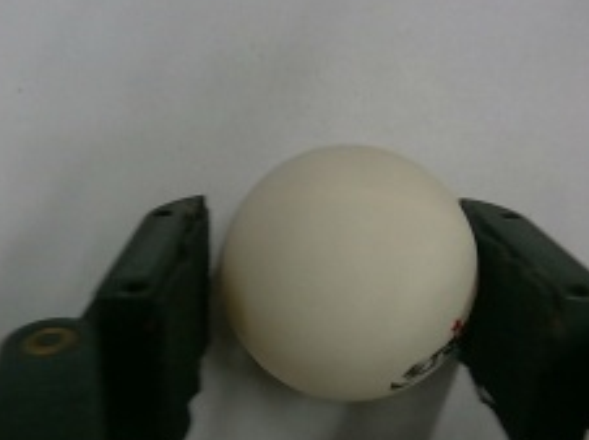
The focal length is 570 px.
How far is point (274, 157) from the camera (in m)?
0.12
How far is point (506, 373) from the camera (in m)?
0.07
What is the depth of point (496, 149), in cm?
12.1
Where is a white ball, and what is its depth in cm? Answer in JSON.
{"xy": [350, 256], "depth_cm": 6.7}
